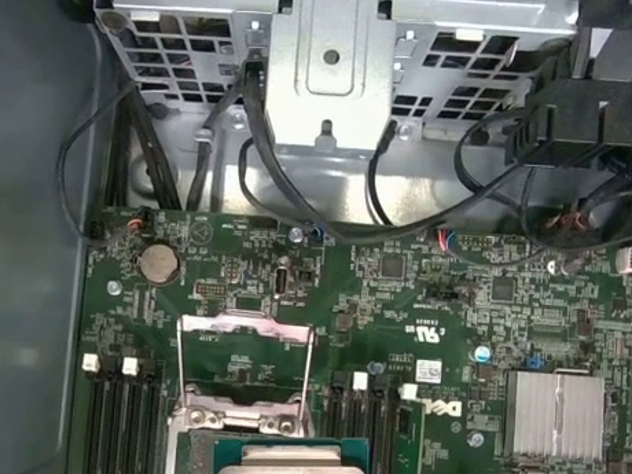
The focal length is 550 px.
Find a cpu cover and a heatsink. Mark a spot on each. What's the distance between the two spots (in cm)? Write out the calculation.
Cpu cover: pixel (272, 329), depth: about 28.5 cm
Heatsink: pixel (557, 415), depth: about 26.8 cm
Offset in the image plane: about 14.7 cm
Depth offset = 28.5 - 26.8 = 1.7 cm
Distance = sqrt(offset in the image plane^2 + depth offset^2) = sqrt(14.7^2 + 1.7^2) = 14.8 cm
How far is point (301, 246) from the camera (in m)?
0.29
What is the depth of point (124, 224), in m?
0.29
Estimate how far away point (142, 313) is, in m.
0.29
